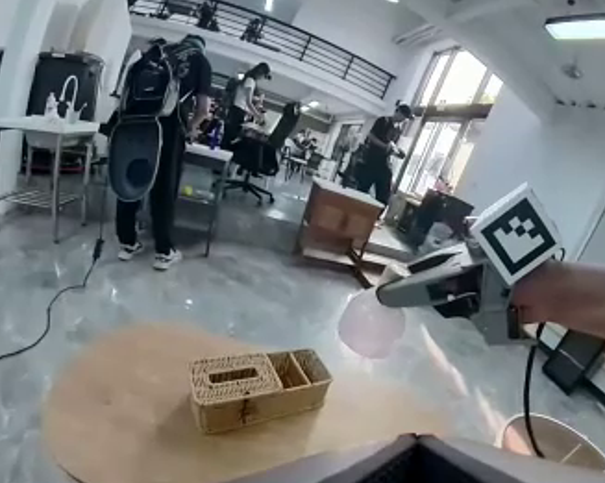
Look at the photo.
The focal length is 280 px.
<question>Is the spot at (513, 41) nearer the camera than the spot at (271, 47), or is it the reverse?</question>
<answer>It's the spot at (513, 41).</answer>
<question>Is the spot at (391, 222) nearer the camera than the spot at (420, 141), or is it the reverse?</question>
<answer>It's the spot at (391, 222).</answer>
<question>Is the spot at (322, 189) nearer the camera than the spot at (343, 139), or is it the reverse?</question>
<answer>It's the spot at (322, 189).</answer>
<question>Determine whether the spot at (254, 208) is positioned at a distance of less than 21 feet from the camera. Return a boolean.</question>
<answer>True</answer>
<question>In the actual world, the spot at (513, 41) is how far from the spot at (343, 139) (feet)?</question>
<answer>Looks like 16.6 feet.</answer>
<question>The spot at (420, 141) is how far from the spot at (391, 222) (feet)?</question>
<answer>roughly 8.8 feet</answer>
